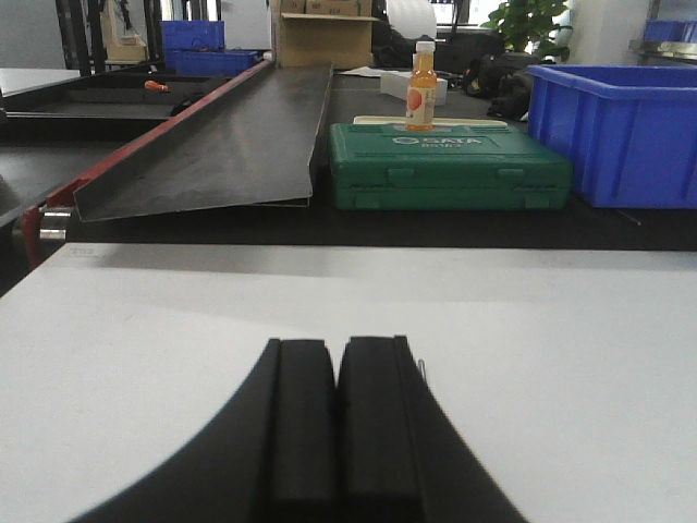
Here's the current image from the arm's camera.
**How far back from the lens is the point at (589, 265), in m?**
Estimated at 0.708m.

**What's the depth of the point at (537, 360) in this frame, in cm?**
Roughly 51.2cm from the viewpoint.

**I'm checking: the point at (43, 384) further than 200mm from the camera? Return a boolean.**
true

